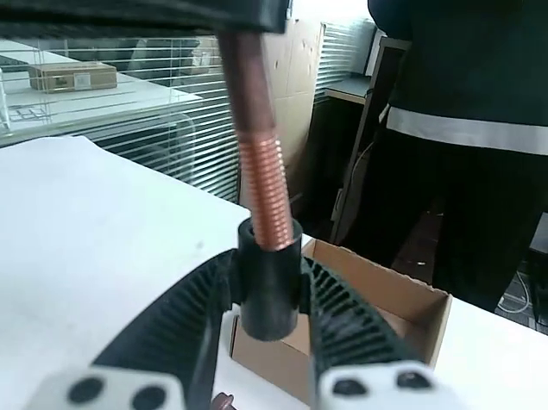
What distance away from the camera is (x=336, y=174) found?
6.271 feet

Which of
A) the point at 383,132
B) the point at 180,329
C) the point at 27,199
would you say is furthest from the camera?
the point at 383,132

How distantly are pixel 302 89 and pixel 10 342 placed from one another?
1.174 m

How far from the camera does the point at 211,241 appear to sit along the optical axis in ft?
1.610

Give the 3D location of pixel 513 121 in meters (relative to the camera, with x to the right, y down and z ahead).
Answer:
(0.426, -0.149, 0.688)

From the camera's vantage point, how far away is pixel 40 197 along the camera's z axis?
0.526 m

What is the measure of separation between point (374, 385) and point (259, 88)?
0.233 ft

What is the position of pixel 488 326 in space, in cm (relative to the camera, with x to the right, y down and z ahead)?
(23.0, 13.0, 41.5)

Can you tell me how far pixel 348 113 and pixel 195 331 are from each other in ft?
5.832

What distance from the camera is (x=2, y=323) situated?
0.339m

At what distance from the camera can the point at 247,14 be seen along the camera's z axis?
0.072m

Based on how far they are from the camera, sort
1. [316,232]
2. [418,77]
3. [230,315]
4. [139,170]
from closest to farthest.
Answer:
1. [230,315]
2. [139,170]
3. [418,77]
4. [316,232]

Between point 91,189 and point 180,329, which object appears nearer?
point 180,329

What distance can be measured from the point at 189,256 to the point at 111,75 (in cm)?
67.8

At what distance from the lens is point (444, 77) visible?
2.379 feet

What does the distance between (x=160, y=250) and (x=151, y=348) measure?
0.388 meters

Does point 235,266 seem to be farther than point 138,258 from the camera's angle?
No

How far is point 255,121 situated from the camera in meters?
0.100

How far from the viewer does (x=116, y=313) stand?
0.367 m

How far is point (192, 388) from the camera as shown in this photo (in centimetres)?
7.9

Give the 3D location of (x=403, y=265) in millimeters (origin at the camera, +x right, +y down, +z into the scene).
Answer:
(416, 196, 1243)

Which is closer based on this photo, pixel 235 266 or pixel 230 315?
pixel 235 266

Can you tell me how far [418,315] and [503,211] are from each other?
1.704 ft
